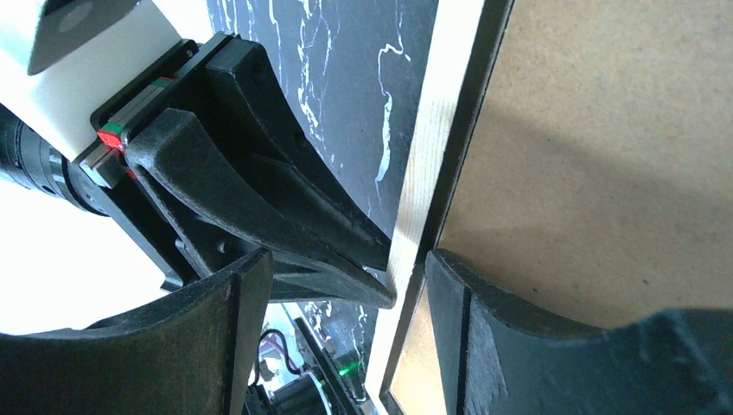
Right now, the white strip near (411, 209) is 1.2 in from the gripper tips.
